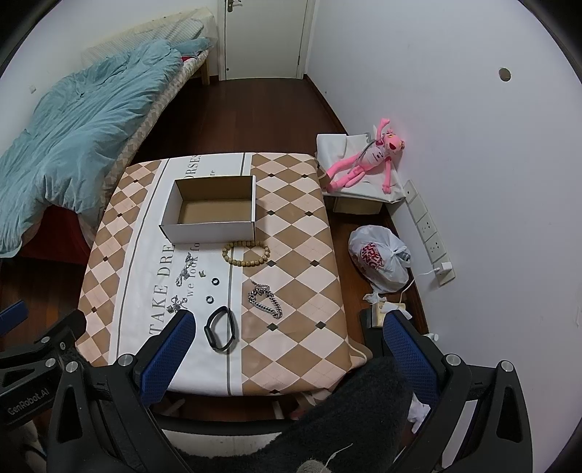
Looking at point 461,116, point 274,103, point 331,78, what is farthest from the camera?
point 274,103

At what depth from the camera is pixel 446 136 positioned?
0.546 meters

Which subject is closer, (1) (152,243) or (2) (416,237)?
(1) (152,243)

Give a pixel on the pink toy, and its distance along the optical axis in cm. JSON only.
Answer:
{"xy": [364, 160], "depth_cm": 90.5}

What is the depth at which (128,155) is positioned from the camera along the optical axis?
1.955ft

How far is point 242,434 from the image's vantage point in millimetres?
286

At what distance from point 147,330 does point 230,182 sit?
33.8cm

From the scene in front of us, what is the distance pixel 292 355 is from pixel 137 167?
64.0 cm

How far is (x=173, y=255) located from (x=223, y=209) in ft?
0.485

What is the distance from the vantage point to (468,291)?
541 millimetres

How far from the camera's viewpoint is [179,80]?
96.0 centimetres

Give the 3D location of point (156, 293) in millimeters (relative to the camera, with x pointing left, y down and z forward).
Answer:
(251, 87, 366)

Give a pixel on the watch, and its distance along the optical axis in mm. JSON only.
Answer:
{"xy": [220, 329], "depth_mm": 352}

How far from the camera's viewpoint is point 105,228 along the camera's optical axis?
16.38 inches

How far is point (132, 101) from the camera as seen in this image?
1.862 feet

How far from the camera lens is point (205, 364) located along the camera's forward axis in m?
0.319

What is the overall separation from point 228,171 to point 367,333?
721 mm

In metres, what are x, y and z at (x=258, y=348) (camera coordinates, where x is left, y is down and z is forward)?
(0.050, 0.168, 0.344)
